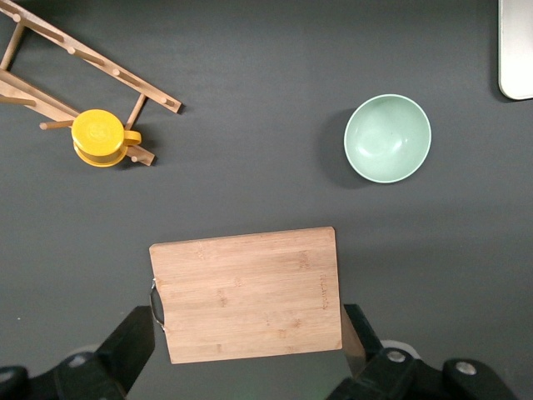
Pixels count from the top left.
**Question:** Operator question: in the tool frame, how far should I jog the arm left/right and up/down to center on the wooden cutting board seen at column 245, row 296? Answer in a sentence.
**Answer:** Aligning the claw with the wooden cutting board seen at column 245, row 296 in the tool frame takes 3.4 centimeters to the left and 14.4 centimeters down.

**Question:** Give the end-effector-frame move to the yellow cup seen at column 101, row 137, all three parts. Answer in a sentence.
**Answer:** Along the gripper's own axes, the yellow cup seen at column 101, row 137 is offset from the fingertips by 22.4 centimeters to the left, 12.8 centimeters up and 29.5 centimeters forward.

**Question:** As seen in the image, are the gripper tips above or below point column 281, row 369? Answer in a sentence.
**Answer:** In the image, the gripper tips are above point column 281, row 369.

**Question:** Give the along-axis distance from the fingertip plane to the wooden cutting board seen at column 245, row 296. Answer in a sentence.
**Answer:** Along where the gripper points, the separation between its tips and the wooden cutting board seen at column 245, row 296 is 41.5 centimeters.

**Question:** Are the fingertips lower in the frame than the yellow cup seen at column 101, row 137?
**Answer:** Yes.

